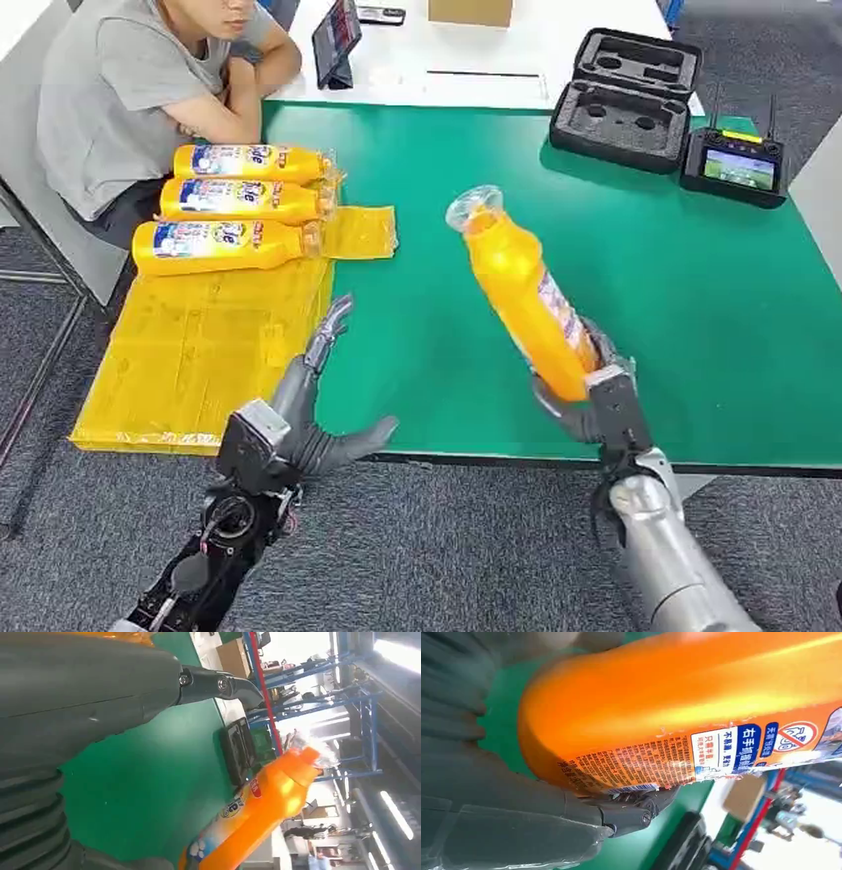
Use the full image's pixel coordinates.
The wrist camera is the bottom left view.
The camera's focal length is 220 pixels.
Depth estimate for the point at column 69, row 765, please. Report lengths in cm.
28.7 cm.
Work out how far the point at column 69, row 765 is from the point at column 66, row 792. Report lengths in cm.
3.6 cm.
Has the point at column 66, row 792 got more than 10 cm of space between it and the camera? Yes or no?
Yes.
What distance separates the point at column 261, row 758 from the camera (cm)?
275.6 cm.
